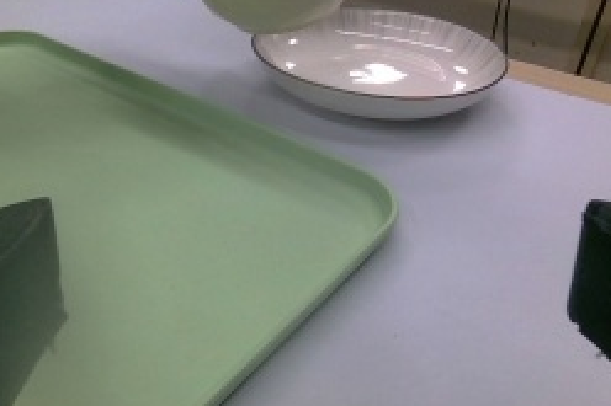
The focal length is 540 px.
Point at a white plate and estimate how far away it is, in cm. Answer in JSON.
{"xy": [380, 65], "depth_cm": 42.4}
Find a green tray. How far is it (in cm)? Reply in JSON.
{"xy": [220, 225], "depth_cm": 25.8}
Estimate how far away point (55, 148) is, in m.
0.312
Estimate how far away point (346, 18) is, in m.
0.459
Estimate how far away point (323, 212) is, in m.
0.268
